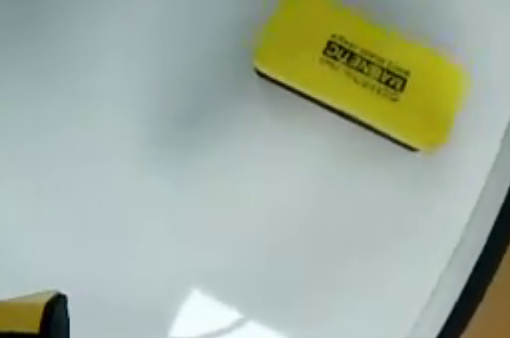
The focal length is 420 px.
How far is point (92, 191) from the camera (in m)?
0.211
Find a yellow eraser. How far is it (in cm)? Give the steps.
Pixel: (355, 66)
Endpoints: (268, 22), (455, 115)
Size in pixels = √((455 − 268)² + (115 − 22)²) = 209 px
Actual size ≈ 10.9 cm
Distance = focal length × actual size / size in pixels = 420 × 10.9 / 209 = 21.9 cm
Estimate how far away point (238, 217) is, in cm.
21.9
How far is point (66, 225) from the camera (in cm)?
20.6
